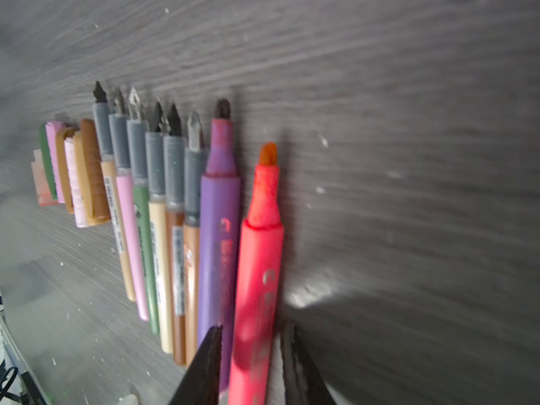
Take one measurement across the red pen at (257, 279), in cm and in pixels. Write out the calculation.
True size: about 1.5 cm
Edge pixels: (237, 277), (277, 282)
Size in the image = sqrt((277 - 237)^2 + (282 - 277)^2) = 40 px
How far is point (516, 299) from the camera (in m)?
0.06
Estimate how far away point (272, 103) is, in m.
0.09
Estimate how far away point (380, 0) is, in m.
0.06
